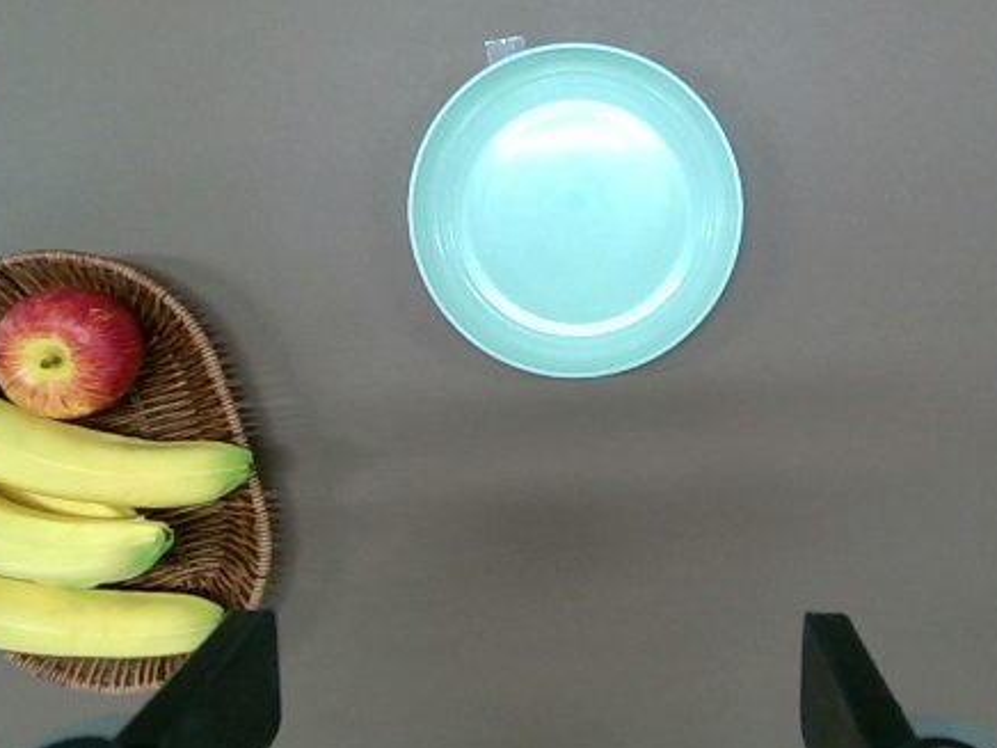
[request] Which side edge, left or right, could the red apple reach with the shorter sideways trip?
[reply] Left.
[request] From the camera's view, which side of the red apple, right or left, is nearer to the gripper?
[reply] Right.
